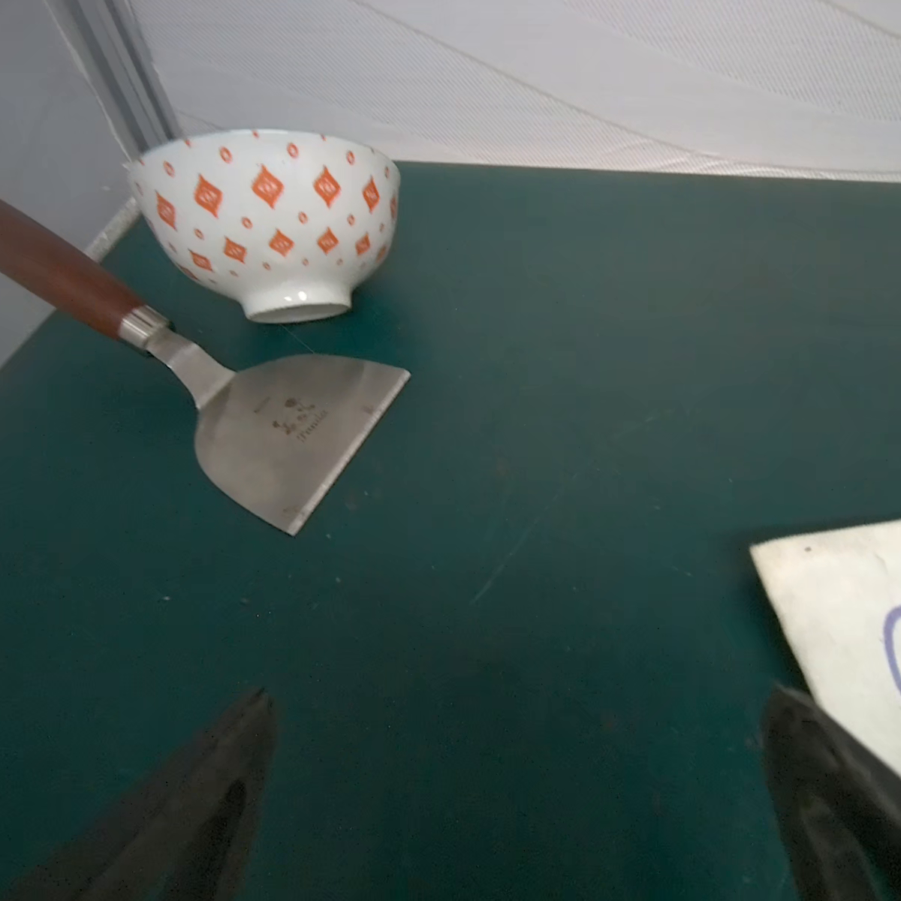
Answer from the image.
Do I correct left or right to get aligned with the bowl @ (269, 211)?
left
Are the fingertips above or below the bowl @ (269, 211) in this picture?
Below.
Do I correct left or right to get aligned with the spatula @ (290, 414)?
left
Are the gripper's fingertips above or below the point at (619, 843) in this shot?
Above.
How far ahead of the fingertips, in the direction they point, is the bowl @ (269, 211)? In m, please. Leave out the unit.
0.155
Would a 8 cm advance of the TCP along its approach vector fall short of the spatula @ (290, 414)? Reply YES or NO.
YES.
